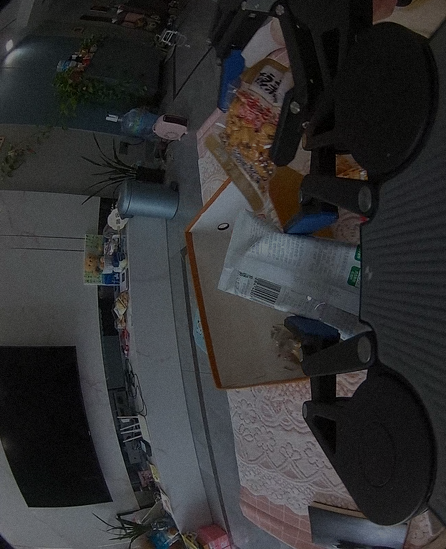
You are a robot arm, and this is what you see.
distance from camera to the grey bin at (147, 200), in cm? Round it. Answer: 158 cm
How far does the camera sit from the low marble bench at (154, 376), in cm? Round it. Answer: 148 cm
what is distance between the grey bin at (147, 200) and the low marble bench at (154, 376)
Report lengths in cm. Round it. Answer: 114 cm
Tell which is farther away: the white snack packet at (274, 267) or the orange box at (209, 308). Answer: the orange box
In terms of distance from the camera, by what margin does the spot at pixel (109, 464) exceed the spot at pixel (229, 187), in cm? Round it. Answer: 90 cm
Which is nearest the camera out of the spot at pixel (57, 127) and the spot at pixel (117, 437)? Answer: the spot at pixel (117, 437)
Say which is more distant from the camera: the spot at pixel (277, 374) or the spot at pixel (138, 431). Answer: the spot at pixel (138, 431)
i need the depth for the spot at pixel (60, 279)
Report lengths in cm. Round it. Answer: 150 cm
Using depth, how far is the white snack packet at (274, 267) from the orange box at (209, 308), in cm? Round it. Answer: 29 cm
